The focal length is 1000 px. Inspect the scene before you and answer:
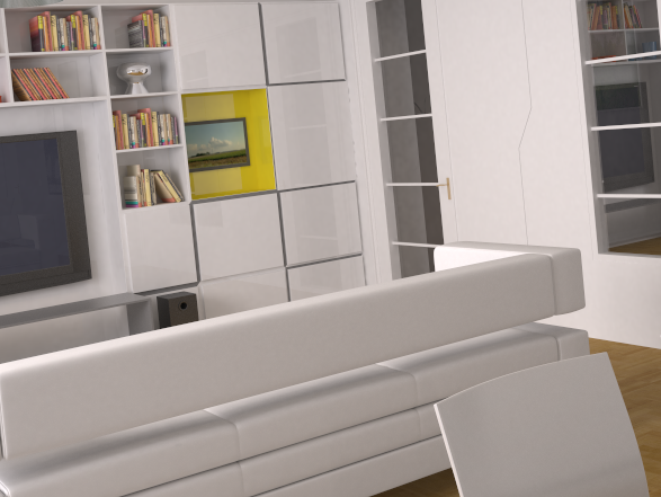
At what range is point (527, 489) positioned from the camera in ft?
6.55

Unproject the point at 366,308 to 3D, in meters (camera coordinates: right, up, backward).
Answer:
(0.13, -0.21, -3.64)

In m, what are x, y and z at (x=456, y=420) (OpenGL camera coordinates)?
(0.24, -0.33, -1.94)

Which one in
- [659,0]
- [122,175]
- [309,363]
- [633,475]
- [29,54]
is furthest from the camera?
[122,175]

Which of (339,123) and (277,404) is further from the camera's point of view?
(339,123)

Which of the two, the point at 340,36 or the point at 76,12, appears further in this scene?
the point at 340,36

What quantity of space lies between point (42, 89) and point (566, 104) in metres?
3.52

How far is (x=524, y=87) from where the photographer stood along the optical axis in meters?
6.39

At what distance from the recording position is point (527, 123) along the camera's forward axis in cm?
642

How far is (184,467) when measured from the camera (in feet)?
10.8

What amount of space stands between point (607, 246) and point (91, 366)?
12.6 feet

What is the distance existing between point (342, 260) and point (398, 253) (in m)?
0.47

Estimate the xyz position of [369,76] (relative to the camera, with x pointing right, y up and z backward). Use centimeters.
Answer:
(31, 136, -779)

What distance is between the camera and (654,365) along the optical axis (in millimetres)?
5475

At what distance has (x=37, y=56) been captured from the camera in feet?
22.6

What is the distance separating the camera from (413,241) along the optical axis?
8.34m

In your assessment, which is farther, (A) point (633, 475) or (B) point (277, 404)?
(B) point (277, 404)

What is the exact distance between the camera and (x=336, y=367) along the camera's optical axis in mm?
3585

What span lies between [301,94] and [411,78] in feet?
4.31

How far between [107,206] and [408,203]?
2470 millimetres

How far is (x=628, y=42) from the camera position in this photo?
568cm

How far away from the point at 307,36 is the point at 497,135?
1988mm

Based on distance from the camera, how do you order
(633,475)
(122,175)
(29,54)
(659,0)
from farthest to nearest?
1. (122,175)
2. (29,54)
3. (659,0)
4. (633,475)
